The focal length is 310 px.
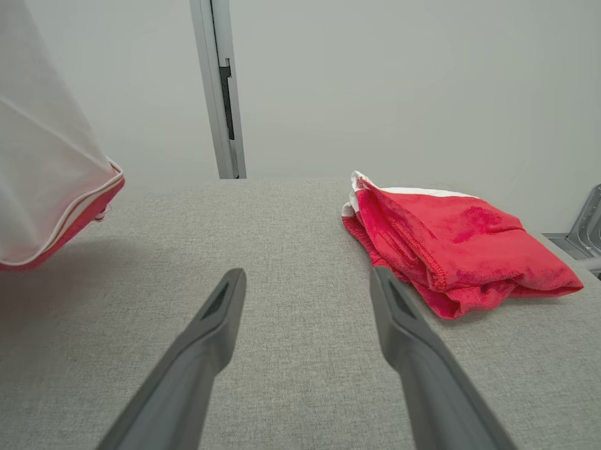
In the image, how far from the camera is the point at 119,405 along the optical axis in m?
0.17

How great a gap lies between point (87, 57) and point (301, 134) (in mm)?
392

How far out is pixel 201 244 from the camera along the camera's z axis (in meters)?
0.29

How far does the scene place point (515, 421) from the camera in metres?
0.17

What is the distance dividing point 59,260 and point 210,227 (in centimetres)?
13.5

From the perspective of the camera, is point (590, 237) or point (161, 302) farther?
point (590, 237)

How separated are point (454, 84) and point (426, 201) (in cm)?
41.2

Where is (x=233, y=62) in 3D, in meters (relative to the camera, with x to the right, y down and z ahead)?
(-0.119, -0.286, 0.534)

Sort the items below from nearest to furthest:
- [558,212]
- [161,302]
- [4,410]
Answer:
[4,410], [161,302], [558,212]

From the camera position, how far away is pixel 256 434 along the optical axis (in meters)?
0.17

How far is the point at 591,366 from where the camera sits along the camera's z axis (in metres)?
0.20

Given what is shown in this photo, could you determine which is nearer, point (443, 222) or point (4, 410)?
point (4, 410)

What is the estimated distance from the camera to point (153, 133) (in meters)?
0.58

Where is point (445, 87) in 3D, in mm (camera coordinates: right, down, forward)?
(283, -269, 590)

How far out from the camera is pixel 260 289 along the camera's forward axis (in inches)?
9.78

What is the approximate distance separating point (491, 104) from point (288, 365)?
67.0 cm

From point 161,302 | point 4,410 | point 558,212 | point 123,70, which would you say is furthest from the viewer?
point 558,212

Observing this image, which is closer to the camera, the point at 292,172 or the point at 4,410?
the point at 4,410

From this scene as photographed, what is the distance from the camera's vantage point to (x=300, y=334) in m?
0.22

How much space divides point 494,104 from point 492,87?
0.04 metres

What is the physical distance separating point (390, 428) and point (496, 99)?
2.207 ft

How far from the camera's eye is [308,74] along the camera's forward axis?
553mm

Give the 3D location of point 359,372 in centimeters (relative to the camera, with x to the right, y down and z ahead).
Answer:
(3.8, 9.4, 19.6)
